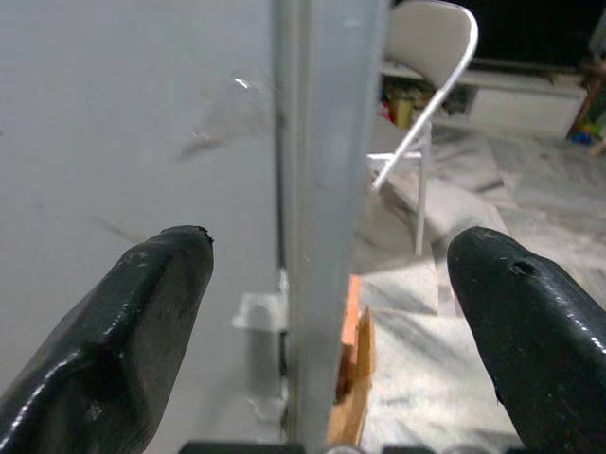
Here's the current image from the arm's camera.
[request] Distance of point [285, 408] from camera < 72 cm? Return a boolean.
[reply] True
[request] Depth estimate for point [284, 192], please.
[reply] Roughly 19.2 cm
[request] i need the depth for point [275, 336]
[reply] Roughly 26.5 cm
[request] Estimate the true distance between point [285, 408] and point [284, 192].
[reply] Roughly 21.6 cm
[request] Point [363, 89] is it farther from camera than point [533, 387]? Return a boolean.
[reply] True
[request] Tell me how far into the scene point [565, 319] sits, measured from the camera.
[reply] Roughly 6.3 cm
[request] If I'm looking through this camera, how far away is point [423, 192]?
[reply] Roughly 115.7 cm
